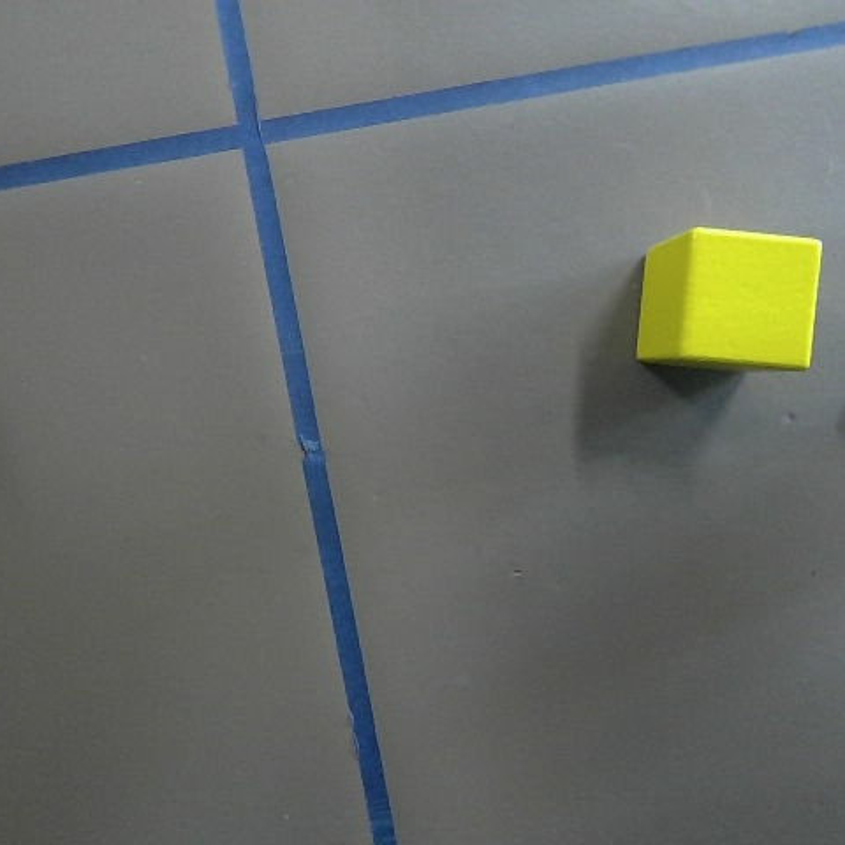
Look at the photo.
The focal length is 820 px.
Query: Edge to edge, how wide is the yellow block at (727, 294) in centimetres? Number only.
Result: 6.4
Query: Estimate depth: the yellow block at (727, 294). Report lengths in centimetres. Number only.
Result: 30.3
